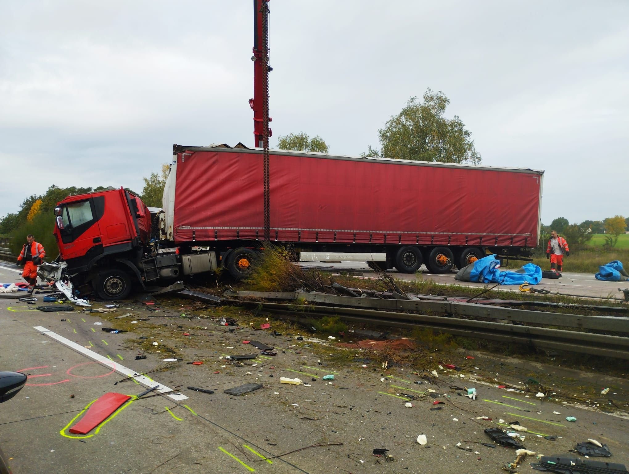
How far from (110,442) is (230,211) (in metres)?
9.85

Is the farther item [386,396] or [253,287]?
[253,287]

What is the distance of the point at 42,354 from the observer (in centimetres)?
573

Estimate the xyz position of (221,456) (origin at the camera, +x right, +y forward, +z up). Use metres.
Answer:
(-0.64, 3.07, -1.50)

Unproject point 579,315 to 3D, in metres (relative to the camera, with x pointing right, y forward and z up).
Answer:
(3.09, 5.21, -0.91)

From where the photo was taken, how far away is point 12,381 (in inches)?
79.9

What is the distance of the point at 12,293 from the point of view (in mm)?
11477

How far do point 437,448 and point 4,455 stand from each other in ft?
9.83

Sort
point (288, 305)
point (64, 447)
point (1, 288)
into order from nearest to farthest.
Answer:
point (64, 447), point (288, 305), point (1, 288)

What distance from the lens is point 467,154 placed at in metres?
30.8

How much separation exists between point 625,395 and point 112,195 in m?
10.4

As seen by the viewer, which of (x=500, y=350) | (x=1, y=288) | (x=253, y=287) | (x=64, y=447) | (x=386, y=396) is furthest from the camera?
(x=1, y=288)

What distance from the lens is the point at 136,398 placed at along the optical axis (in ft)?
13.5

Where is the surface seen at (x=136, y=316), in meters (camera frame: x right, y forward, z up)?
(-3.49, 8.77, -1.56)

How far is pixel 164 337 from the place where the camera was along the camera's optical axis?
6801mm

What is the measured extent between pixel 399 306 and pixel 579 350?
92.9 inches

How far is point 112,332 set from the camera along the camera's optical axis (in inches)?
283

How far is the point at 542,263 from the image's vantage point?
2242cm

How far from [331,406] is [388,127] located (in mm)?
30111

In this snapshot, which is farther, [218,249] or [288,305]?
[218,249]

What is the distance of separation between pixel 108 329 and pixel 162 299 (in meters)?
3.74

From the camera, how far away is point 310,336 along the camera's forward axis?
698cm
